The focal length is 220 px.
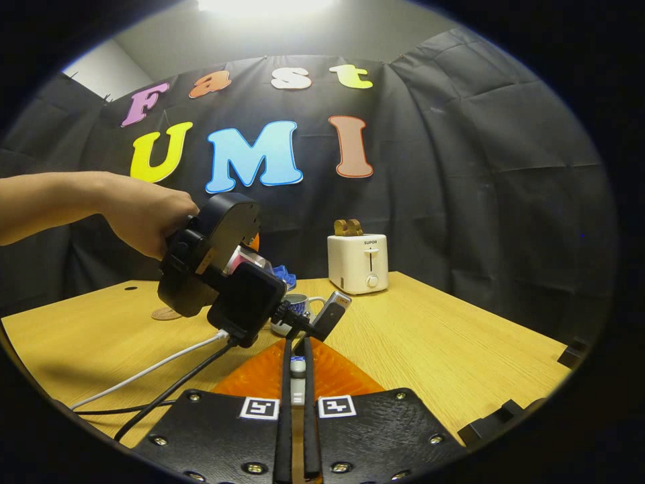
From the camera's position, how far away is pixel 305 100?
2.366ft

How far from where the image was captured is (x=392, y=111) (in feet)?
2.499

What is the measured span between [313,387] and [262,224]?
67.3cm

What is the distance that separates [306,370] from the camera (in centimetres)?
9.3

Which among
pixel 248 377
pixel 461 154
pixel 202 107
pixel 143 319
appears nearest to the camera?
pixel 248 377

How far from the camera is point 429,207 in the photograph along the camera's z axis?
0.720 m

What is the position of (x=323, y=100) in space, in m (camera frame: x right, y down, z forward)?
(0.028, -0.683, 0.732)

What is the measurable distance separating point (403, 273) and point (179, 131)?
1.115 m

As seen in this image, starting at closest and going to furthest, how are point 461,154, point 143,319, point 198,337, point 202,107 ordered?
point 198,337 < point 143,319 < point 461,154 < point 202,107

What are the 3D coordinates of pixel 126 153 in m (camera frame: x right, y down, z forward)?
(-0.862, -0.475, 0.582)

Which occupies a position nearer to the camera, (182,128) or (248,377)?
(248,377)

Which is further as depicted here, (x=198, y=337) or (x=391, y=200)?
(x=391, y=200)

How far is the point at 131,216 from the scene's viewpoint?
117 mm

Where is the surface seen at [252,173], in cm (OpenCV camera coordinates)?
(-23.7, -27.4, 68.2)

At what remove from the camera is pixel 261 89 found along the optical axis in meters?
0.700

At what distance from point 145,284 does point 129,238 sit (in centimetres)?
77.5

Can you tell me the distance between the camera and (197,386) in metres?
0.158

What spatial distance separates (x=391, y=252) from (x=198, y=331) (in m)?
0.692

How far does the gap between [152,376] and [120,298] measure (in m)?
0.523

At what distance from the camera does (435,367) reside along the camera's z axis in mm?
189

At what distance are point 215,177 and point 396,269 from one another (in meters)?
0.768

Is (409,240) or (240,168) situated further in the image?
(409,240)

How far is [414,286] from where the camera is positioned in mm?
565
